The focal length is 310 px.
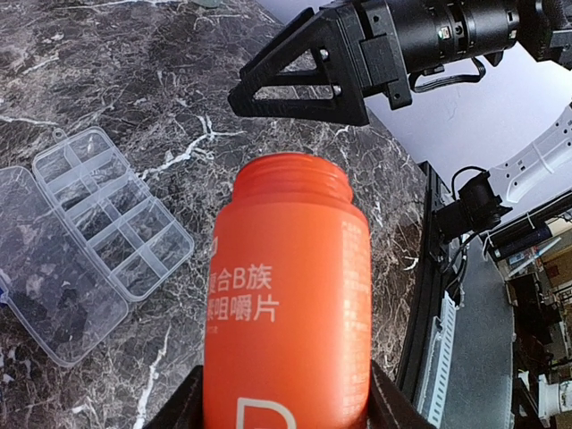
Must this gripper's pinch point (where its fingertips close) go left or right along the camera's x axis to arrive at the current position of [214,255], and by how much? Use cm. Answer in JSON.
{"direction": "left", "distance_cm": 2.1}

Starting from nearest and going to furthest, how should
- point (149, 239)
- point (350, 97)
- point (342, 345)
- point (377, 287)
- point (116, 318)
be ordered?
point (342, 345) < point (350, 97) < point (116, 318) < point (149, 239) < point (377, 287)

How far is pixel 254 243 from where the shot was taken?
7.7 centimetres

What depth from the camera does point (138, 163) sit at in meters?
0.236

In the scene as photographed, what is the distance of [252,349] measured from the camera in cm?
6.7

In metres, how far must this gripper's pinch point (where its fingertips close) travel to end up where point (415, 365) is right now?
0.324

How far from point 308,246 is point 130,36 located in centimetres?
35.5

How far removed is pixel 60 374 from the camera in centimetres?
13.7

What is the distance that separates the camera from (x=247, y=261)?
0.076 meters

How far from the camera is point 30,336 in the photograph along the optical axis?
0.135 metres

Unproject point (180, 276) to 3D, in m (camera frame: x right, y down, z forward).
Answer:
(-0.072, 0.045, 0.218)

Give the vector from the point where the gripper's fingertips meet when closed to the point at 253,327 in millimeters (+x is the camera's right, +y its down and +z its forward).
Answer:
(-8, -28, -24)

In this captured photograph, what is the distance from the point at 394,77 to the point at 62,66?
0.289m

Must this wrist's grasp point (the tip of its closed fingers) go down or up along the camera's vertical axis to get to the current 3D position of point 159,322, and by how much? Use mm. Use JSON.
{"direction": "down", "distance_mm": 20}

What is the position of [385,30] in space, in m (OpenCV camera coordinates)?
(0.055, -0.095, 0.132)

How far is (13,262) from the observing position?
5.74 inches

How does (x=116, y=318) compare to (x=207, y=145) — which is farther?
(x=207, y=145)

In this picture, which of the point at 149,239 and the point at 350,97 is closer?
the point at 350,97

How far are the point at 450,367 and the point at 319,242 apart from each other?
44.8 centimetres

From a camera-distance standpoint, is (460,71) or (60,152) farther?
(460,71)

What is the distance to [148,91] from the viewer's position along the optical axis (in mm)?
272

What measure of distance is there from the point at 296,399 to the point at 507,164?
49.9cm

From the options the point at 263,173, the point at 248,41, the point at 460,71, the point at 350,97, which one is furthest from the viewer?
the point at 460,71

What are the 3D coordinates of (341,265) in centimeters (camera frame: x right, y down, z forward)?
(1.6, 1.3, 7.6)

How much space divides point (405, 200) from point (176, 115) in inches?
15.56

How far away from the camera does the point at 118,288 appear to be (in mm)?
185

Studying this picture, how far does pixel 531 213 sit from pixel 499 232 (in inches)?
4.28
